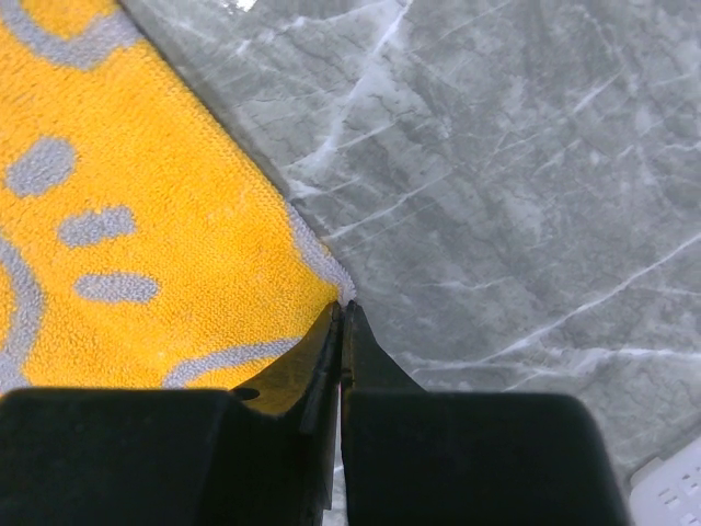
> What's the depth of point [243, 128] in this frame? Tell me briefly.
Somewhere near 124 millimeters.
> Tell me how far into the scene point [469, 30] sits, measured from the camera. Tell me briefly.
Roughly 123 millimeters.
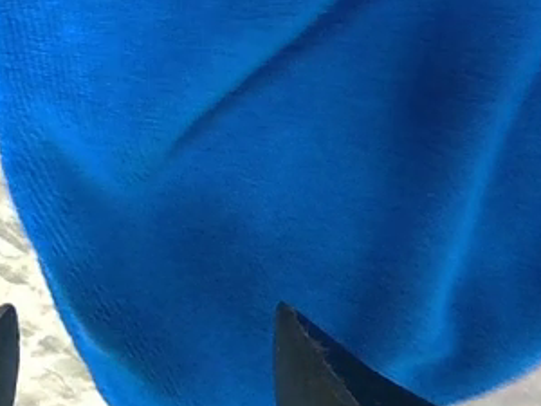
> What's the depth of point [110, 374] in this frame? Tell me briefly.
Somewhere near 174 millimeters.
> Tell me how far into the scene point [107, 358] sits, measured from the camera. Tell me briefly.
Roughly 171 millimeters.
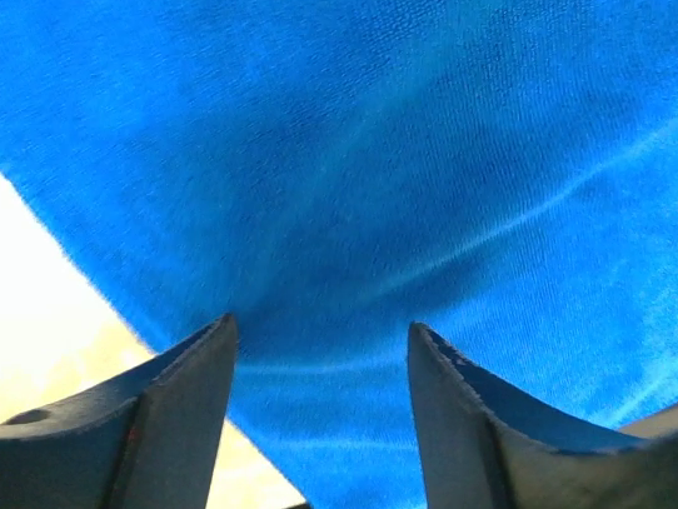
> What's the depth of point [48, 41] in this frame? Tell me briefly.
Somewhere near 108 millimeters.
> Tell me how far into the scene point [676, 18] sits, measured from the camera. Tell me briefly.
Roughly 128 millimeters.
